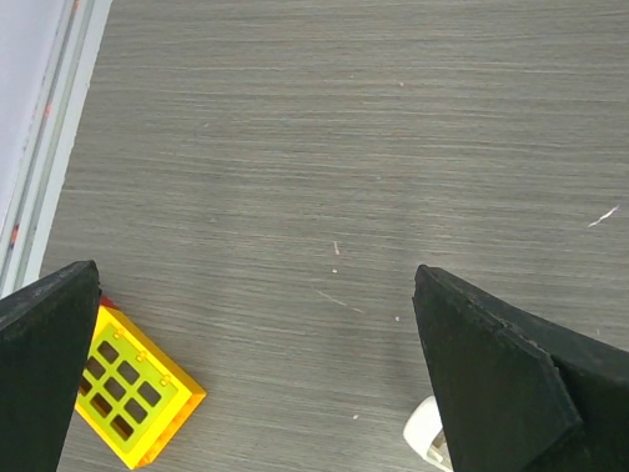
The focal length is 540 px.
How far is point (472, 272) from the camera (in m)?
0.379
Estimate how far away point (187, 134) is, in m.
0.461
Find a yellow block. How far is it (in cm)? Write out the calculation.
Location: (141, 396)
Endpoints: (89, 421), (158, 348)
Apparent size = sqrt((158 - 89)^2 + (421 - 348)^2) = 100 px
Real size ≈ 6.7 cm
Depth = focal length * real size / apparent size = 540 * 6.7 / 100 = 36.2 cm
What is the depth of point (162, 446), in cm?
37.9
